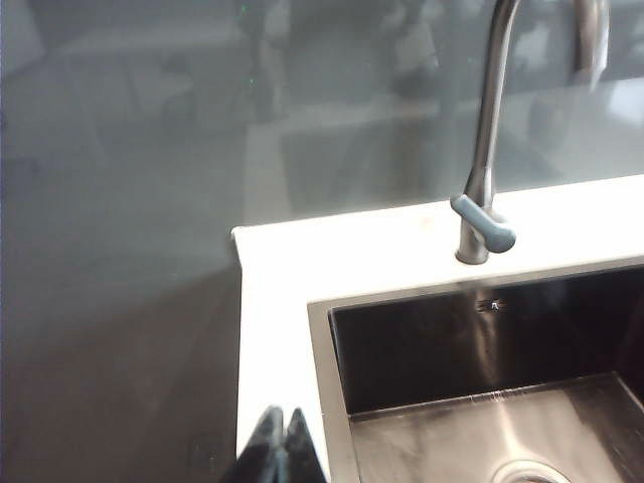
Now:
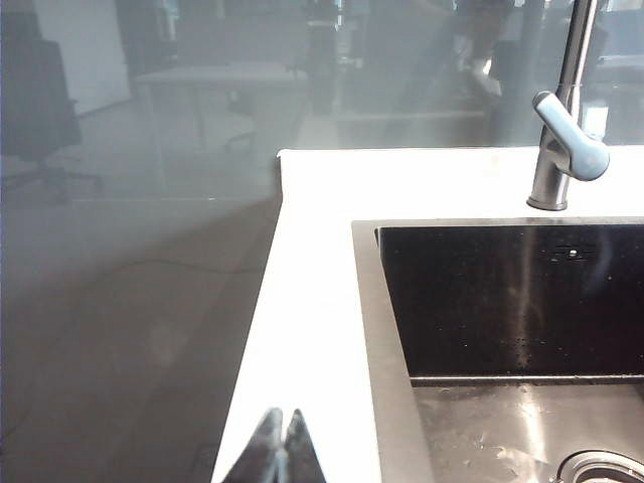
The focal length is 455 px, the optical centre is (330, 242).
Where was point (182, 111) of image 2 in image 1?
[135, 205]
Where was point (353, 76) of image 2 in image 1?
[292, 159]
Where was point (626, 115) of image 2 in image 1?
[536, 163]
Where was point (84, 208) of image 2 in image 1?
[54, 297]
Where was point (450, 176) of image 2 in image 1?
[389, 232]
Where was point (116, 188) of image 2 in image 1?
[82, 277]
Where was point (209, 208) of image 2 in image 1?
[174, 281]
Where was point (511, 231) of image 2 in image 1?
[441, 297]
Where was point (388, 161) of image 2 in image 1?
[333, 226]
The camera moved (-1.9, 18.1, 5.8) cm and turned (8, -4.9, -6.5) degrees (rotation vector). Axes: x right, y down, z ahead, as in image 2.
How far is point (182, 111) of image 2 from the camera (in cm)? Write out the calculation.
Match in image 1: (135, 205)
Lens distortion: small
Without the rotation = (135, 205) rotated by (-8, 4.9, 6.5) degrees = (182, 250)
Parallax in y = 250 - 111 = 139 px
Pixels from centre = 250 - 242 = 8 px
Depth = (focal length × move down - pixels from centre × move ahead) / parallax = (455 × 18.1 - 8 × 5.8) / 139 = (8235.5 - 46.4) / 139 = 8189.1 / 139 = 58.9 cm
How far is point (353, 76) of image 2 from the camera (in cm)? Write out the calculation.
Match in image 1: (292, 159)
Lens distortion: small
Without the rotation = (292, 159) rotated by (-8, 4.9, 6.5) degrees = (337, 222)
Parallax in y = 222 - 76 = 146 px
Pixels from centre = 222 - 242 = -20 px
Depth = (focal length × move down - pixels from centre × move ahead) / parallax = (455 × 18.1 - (-20) × 5.8) / 146 = (8235.5 - (-116)) / 146 = 8351.5 / 146 = 57.2 cm
